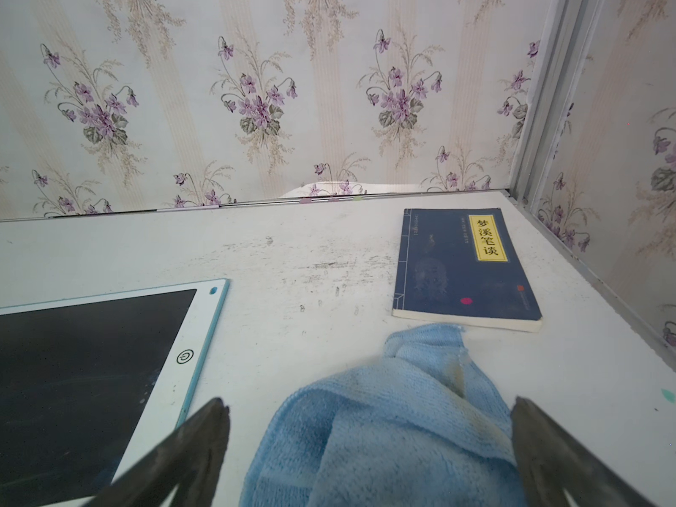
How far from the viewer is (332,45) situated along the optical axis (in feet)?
1.390

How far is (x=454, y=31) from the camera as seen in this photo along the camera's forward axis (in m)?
0.401

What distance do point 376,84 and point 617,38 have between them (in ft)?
0.985

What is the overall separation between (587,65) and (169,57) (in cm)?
58.2

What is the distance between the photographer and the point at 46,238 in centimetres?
43.4

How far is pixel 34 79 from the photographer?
17.79 inches

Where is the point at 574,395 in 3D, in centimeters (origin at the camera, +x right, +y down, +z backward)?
(17.2, 9.6, -19.2)

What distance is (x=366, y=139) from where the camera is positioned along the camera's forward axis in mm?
491

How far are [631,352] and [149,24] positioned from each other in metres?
0.661

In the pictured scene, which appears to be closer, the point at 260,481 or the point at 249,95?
the point at 260,481

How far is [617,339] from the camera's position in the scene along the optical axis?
0.724 feet

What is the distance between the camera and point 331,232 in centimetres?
38.6

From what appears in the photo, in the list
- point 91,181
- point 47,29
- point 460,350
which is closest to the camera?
point 460,350

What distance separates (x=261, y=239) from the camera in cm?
38.8

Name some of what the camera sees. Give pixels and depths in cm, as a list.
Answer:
- cloth [393,421]: 15.0 cm
- book [465,263]: 29.8 cm

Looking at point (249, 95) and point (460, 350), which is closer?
point (460, 350)

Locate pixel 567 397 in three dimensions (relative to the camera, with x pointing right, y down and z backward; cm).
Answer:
(16.6, 9.7, -19.1)

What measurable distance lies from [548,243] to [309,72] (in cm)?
40.9
